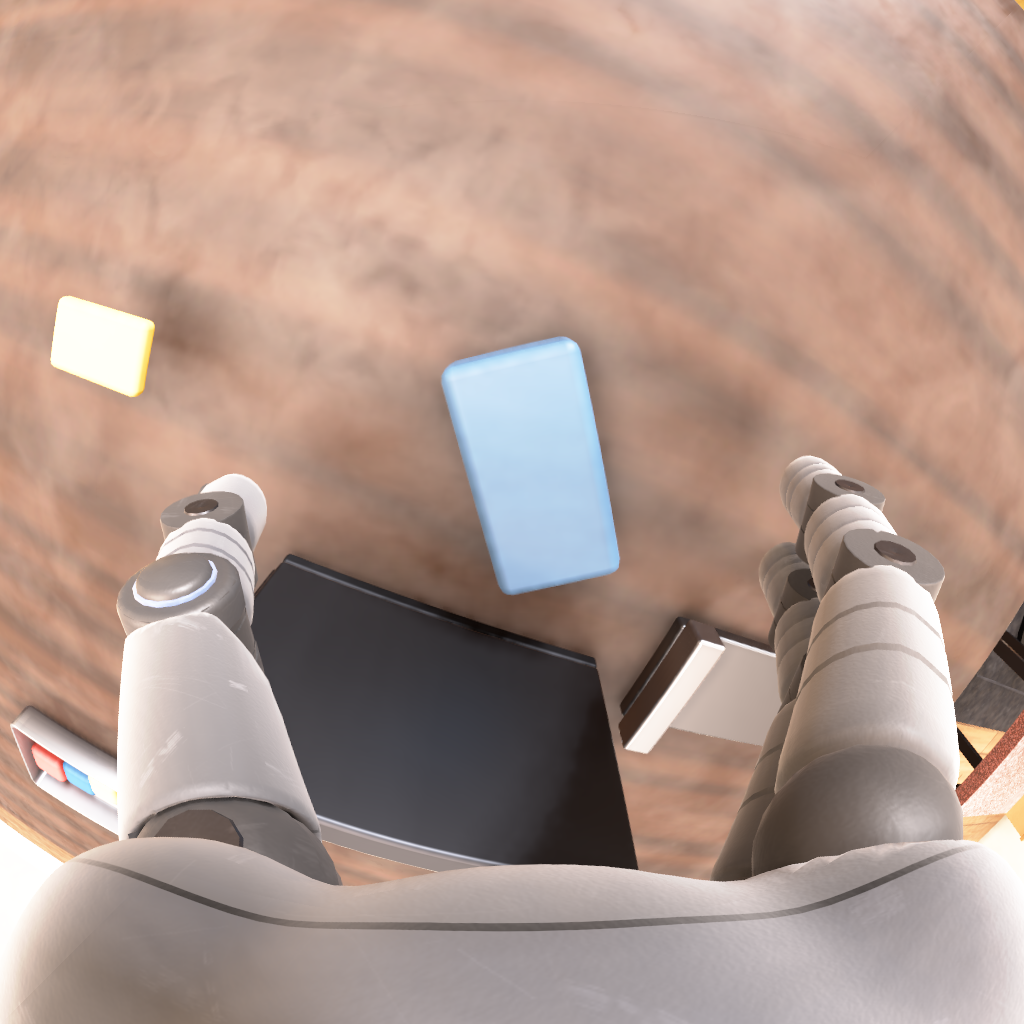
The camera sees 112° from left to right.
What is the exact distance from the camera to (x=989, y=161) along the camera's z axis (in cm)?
14.0

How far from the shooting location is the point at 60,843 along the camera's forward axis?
1.235 ft

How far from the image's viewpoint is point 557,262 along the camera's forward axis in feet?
0.571

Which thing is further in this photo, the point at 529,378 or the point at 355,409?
the point at 355,409

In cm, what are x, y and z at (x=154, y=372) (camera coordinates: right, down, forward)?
(-15.5, -6.1, 18.6)

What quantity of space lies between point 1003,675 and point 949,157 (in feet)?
7.001

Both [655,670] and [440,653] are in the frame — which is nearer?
[440,653]

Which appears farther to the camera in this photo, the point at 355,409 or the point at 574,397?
the point at 355,409

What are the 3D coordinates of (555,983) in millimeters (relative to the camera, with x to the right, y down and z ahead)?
(2, 26, 20)

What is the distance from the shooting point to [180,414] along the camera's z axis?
0.193 metres

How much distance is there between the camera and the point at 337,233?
0.552 ft

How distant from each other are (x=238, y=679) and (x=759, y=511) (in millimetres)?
208

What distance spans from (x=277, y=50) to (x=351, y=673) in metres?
0.244

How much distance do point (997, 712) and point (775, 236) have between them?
7.858ft

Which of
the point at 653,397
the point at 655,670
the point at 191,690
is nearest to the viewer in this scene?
the point at 191,690

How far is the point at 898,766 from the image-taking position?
0.039 m

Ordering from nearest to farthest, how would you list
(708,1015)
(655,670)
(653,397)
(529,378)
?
(708,1015) → (529,378) → (653,397) → (655,670)

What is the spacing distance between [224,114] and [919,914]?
0.268 m

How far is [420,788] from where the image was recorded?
5.43 inches

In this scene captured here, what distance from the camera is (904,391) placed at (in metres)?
0.189

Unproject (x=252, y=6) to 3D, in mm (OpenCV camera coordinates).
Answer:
(-107, -209, 124)

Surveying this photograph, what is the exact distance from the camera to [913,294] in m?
0.172

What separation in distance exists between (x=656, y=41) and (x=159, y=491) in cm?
28.6
